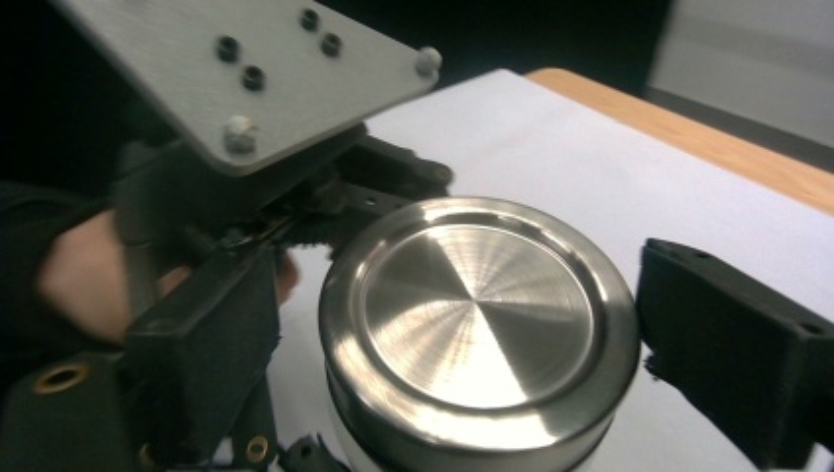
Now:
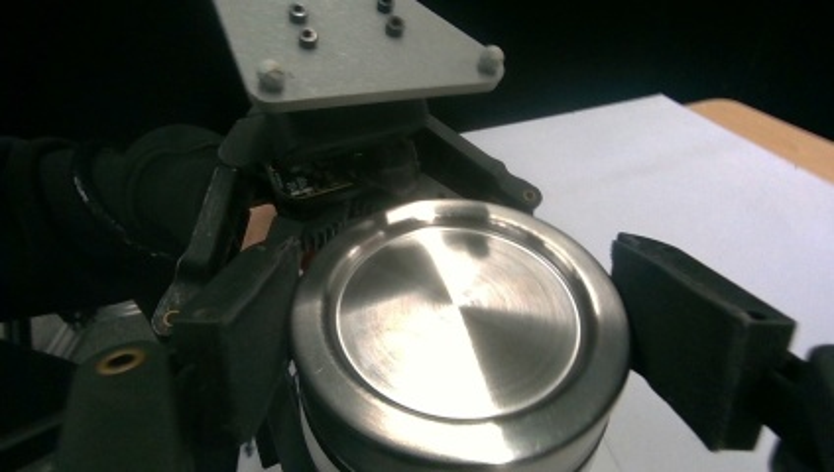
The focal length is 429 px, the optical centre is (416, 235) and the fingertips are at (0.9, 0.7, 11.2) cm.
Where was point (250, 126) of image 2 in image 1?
[137, 187]
